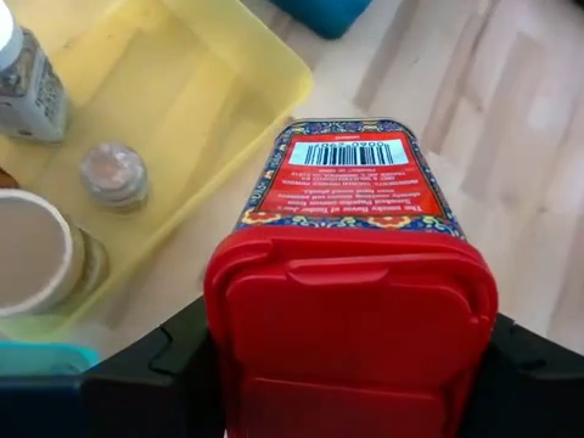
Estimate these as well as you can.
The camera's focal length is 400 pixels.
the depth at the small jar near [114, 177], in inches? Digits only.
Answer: 9.7
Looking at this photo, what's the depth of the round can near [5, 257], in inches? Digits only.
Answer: 6.9
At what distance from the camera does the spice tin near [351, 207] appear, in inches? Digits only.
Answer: 2.8
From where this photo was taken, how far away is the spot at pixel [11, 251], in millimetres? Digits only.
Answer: 177
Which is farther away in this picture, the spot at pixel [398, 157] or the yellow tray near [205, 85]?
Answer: yellow tray near [205, 85]
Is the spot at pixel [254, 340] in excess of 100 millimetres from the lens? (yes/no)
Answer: no
